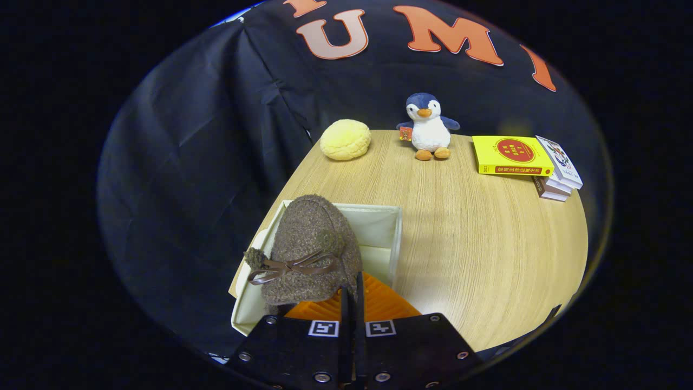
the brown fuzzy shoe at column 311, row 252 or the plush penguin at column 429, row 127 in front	brown fuzzy shoe
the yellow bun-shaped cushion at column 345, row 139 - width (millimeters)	164
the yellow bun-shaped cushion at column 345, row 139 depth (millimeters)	504
